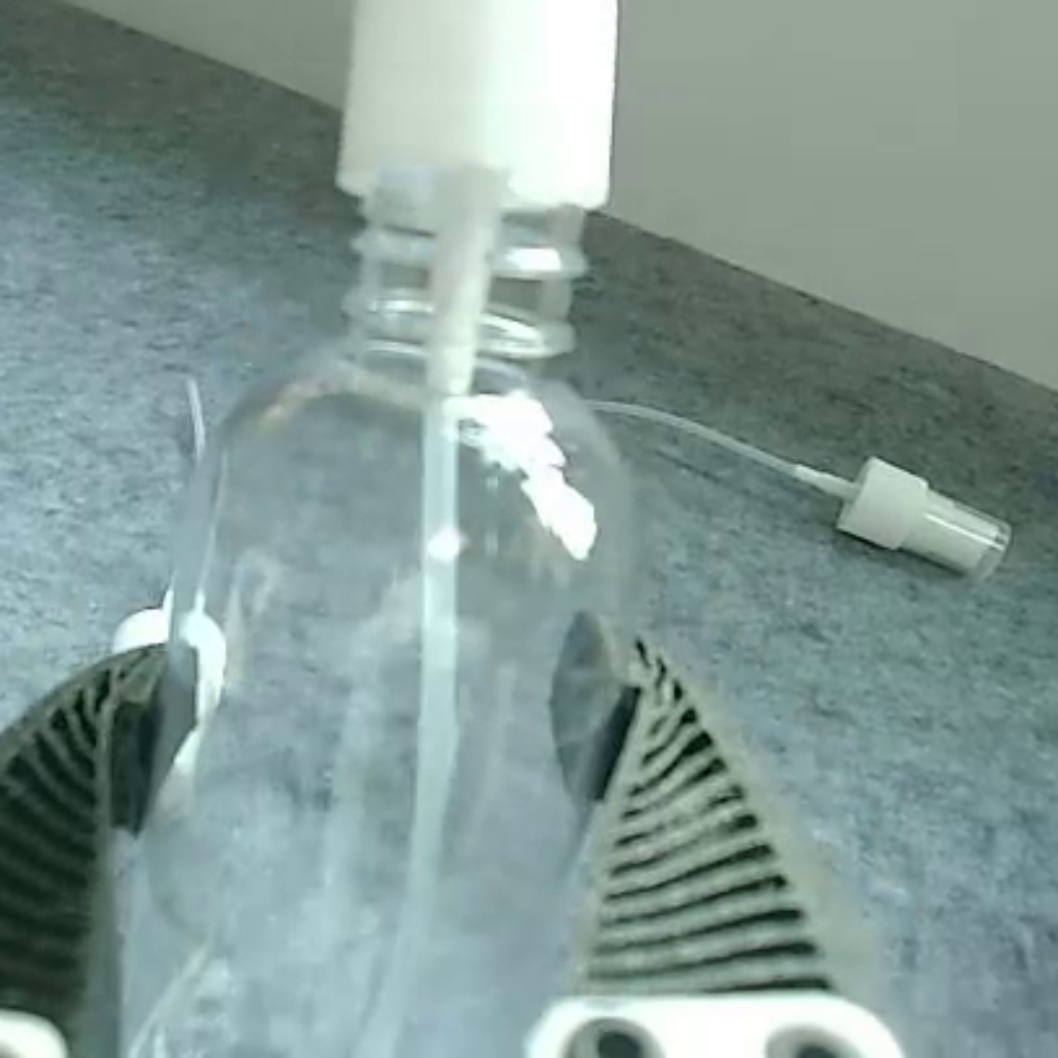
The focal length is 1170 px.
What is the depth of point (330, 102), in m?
0.561
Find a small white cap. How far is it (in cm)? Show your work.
Pixel: (895, 512)
Edge pixels: (853, 491), (999, 558)
Size in the image = √((999 − 853)² + (558 − 491)²) = 161 px
Actual size ≈ 4.3 cm
Depth = focal length × actual size ÷ size in the image = 1170 × 4.3 ÷ 161 = 31.2 cm
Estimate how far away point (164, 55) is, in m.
0.589
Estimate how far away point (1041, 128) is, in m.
0.395
